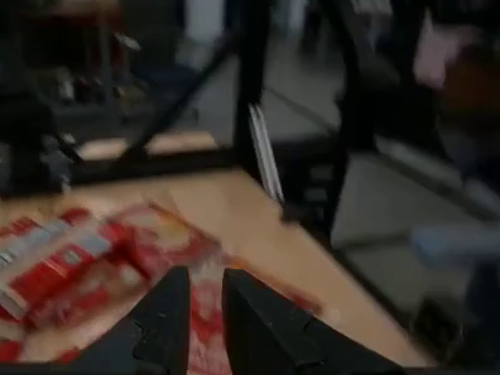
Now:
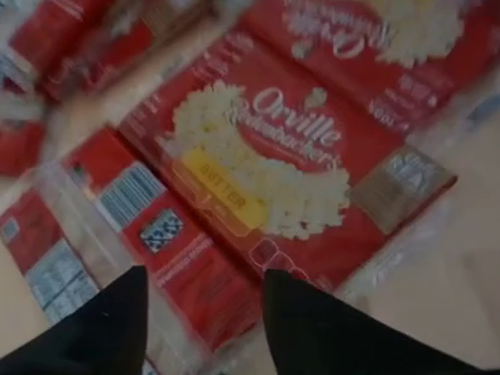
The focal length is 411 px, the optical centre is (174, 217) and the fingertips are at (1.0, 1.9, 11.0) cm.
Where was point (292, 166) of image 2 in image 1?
out of view
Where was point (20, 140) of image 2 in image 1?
[3, 354]
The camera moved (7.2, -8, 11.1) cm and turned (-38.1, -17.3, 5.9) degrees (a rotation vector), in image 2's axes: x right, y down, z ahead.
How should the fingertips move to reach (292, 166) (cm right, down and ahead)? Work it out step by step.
Same point in image 1: out of view, so can't triangulate
Depth: about 21.6 cm
Right of the camera = (x - centre x) * depth / focal length = (292 - 174) * 21.6 / 411 = 6.2 cm
Down from the camera = (y - centre y) * depth / focal length = (166 - 217) * 21.6 / 411 = -2.7 cm
Offset = (right, down, depth) - fingertips = (6.2, -2.7, 21.6) - (1.0, 1.9, 11.0) = (5.2, -4.6, 10.6) cm
Between the fingers? no
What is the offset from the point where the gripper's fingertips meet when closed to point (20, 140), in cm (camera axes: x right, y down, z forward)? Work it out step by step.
Same point in image 1: (3, 354)
Lens distortion: small
Corrected for the turn = (3, 354) rotated by (38.1, 17.3, -5.9) degrees = (139, 78)
Parallax in x = 139 - 20 = 119 px
Pixels from centre = 139 - 174 = -35 px
Depth = (focal length * move right - pixels from centre * move ahead) / parallax = (411 * 7.2 - (-35) * 11.1) / 119 = (2959.2 - (-388.5)) / 119 = 3347.7 / 119 = 28.1 cm
Right of the camera = (x - centre x) * depth / focal length = (20 - 174) * 28.1 / 411 = -10.5 cm
Down from the camera = (y - centre y) * depth / focal length = (140 - 217) * 28.1 / 411 = -5.3 cm
Offset = (right, down, depth) - fingertips = (-10.5, -5.3, 28.1) - (1.0, 1.9, 11.0) = (-11.5, -7.2, 17.1) cm
Between the fingers? no
